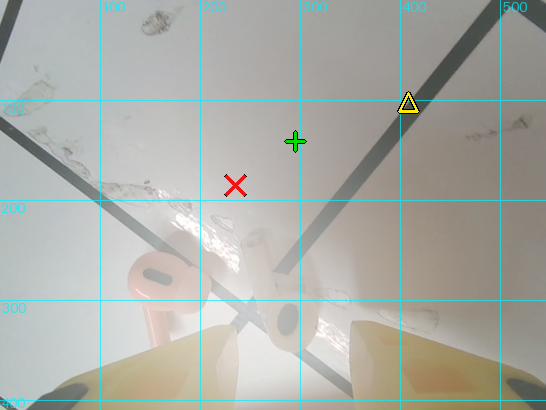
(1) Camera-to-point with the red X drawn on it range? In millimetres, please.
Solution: 101 millimetres or so.
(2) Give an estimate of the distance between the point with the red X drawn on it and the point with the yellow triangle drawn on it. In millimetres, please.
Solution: 47 millimetres
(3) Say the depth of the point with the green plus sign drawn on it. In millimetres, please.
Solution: I'd say 94 millimetres.
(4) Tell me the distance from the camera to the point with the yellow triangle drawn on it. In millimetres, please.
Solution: Maybe 86 millimetres.
